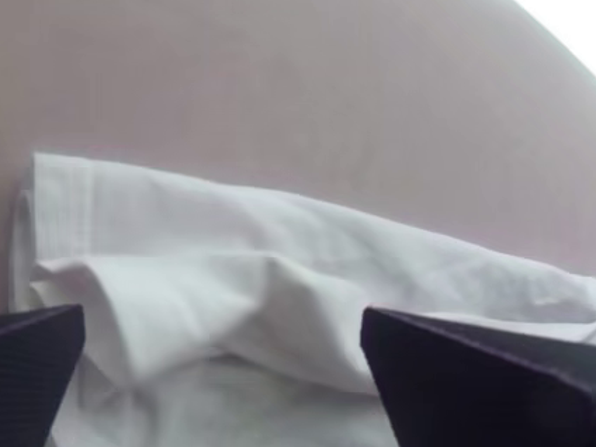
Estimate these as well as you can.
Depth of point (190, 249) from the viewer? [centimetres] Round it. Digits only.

19

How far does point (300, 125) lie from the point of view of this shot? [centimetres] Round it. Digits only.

24

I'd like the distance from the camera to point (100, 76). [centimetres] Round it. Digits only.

18

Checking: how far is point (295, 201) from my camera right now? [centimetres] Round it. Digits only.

22

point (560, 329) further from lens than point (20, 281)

Yes.

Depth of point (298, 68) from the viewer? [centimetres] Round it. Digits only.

24

